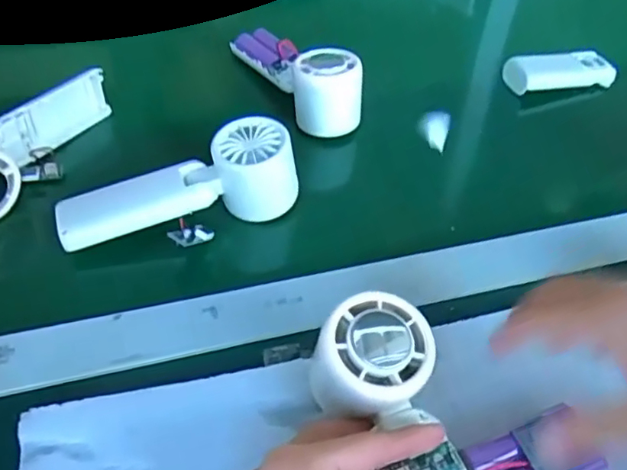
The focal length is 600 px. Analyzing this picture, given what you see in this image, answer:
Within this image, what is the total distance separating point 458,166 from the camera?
3.107 feet

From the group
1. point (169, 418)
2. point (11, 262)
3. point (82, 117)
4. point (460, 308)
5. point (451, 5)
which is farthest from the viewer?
point (451, 5)

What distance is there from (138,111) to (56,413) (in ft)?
1.753

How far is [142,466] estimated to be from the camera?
300mm

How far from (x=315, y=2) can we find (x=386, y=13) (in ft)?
0.336

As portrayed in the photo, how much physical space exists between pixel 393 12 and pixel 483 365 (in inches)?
24.43

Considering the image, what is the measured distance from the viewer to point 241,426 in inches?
12.62

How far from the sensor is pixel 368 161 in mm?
986

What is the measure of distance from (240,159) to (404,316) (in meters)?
0.167

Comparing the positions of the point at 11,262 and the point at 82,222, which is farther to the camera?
the point at 11,262

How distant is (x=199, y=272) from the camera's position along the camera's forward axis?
1.437 ft

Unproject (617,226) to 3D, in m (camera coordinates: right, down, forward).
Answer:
(0.226, -0.007, 0.449)

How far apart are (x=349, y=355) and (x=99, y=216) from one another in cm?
21.2

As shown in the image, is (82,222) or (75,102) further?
(75,102)

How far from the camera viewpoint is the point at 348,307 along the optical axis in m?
0.301

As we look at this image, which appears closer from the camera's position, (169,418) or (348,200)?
(169,418)

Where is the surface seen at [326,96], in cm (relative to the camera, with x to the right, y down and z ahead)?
(1.0, -11.2, 48.7)

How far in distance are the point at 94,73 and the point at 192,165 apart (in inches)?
5.75

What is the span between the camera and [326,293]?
39.0 centimetres

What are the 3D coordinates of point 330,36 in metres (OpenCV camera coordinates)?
(0.025, -0.292, 0.886)

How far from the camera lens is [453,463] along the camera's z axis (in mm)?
289

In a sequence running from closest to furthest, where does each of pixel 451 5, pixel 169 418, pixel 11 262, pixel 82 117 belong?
1. pixel 169 418
2. pixel 11 262
3. pixel 82 117
4. pixel 451 5

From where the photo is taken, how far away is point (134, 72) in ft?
2.492
